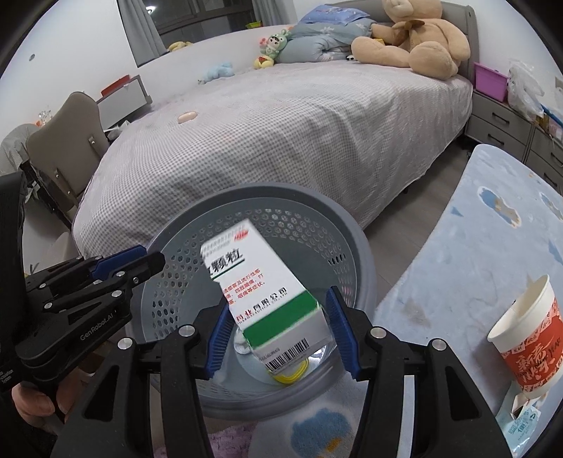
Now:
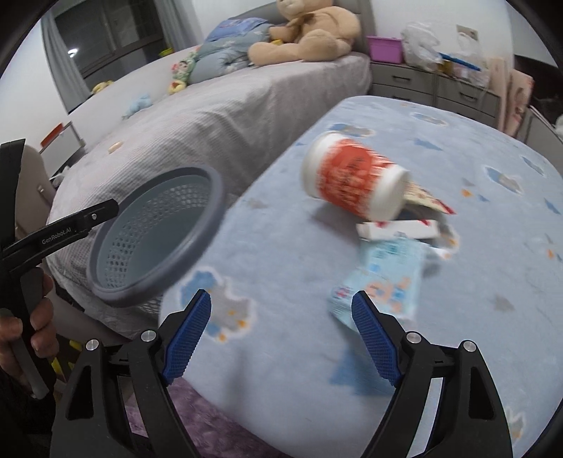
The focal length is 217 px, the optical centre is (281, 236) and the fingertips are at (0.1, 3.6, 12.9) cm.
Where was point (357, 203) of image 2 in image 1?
[529, 383]
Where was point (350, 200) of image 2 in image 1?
[526, 378]
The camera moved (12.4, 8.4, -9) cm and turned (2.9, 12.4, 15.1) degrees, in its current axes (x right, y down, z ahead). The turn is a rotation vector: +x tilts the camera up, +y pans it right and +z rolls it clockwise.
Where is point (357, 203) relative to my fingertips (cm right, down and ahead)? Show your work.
In image 1: (529, 383)
Lens distortion: too large to triangulate
Estimated depth ≈ 16.4 cm
Right of the camera ≈ 6.0 cm
Down from the camera ≈ -2.6 cm
Offset = (right, down, depth) - fingertips = (6.0, -2.6, 16.4) - (0.1, 3.6, 12.9) = (5.9, -6.2, 3.5) cm
If I closed now, would that point be between the fingertips? no
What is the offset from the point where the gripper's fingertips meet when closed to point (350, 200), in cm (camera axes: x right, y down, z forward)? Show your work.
In image 1: (526, 378)
Lens distortion: too large to triangulate
Estimated depth ≈ 16.7 cm
Right of the camera ≈ 5.6 cm
Down from the camera ≈ -2.9 cm
Offset = (right, down, depth) - fingertips = (5.6, -2.9, 16.7) - (0.1, 3.6, 12.9) = (5.5, -6.5, 3.8) cm
If I closed now, would that point be between the fingertips? no
